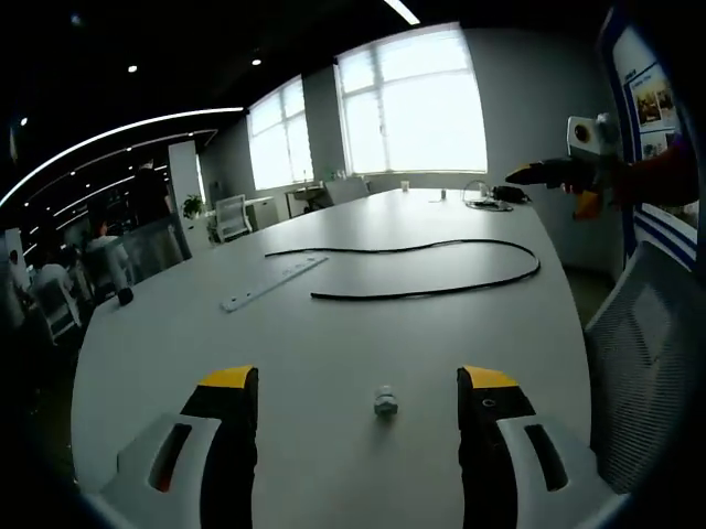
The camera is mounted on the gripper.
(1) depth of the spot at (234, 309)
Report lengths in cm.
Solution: 40.8 centimeters
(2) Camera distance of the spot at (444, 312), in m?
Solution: 0.334 meters
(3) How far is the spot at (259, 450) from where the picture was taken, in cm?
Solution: 15.8 centimeters
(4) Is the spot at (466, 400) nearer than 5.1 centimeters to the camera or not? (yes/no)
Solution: no
